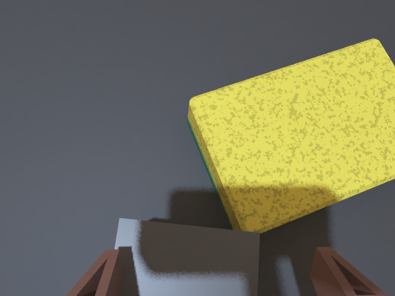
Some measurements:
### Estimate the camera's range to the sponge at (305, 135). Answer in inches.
6.0 inches

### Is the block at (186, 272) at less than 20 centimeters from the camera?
yes

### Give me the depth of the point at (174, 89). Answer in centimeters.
18.4 centimeters

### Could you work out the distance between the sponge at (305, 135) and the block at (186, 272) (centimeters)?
8.4 centimeters

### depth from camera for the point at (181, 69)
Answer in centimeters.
18.8 centimeters

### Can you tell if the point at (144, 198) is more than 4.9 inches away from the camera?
yes

